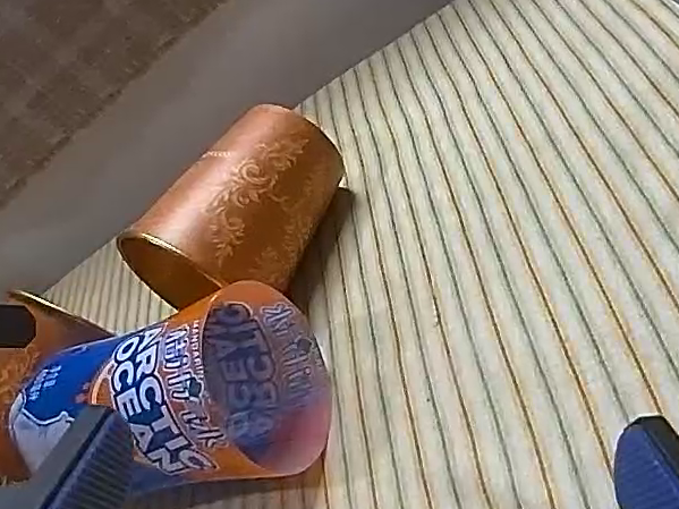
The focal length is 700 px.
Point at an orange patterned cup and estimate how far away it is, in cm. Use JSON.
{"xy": [237, 218], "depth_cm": 26.3}
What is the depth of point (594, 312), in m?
0.206
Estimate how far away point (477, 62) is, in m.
0.315
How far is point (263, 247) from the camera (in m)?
0.266
